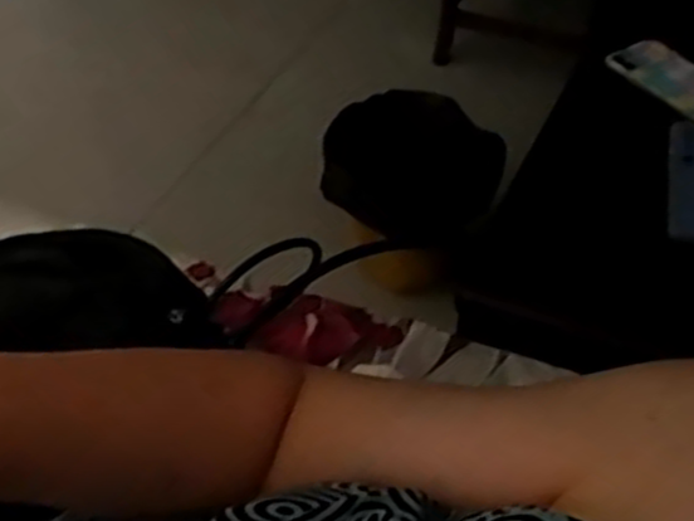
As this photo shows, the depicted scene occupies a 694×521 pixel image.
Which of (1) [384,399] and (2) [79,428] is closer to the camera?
(2) [79,428]

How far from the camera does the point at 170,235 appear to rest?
60.40 inches

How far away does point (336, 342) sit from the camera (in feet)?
2.362

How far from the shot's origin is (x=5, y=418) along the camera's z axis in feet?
1.080

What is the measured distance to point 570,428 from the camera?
1.014ft

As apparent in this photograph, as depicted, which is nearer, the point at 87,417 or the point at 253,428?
the point at 87,417

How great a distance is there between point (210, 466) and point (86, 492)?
0.157ft

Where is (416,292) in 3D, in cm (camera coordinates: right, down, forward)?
(10.5, 4.8, 146.0)

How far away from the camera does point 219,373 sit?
408 mm

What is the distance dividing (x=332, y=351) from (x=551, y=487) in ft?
1.380

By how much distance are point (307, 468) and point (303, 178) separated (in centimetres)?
104.3

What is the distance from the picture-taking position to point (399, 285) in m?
1.461

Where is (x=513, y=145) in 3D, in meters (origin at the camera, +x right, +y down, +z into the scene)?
(0.244, -0.168, 1.419)

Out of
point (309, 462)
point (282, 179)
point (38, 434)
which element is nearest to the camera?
point (38, 434)

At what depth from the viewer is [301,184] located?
1.406 metres

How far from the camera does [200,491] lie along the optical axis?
1.264 feet

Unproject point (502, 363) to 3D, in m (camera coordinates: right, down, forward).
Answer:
(0.115, 0.076, 0.719)

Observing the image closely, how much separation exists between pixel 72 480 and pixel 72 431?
25 mm

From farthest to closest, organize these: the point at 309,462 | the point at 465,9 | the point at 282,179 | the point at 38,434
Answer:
the point at 465,9 > the point at 282,179 > the point at 309,462 > the point at 38,434

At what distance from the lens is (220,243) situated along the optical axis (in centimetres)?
149.3

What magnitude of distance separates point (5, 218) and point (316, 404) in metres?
0.537

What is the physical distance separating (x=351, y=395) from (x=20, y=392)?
0.131 meters
